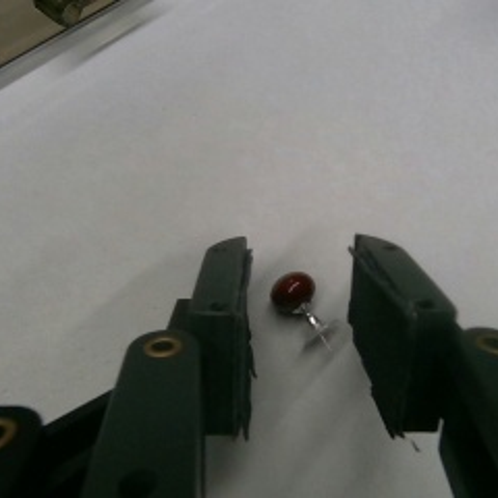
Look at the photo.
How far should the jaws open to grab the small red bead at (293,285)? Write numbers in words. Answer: One centimetre.
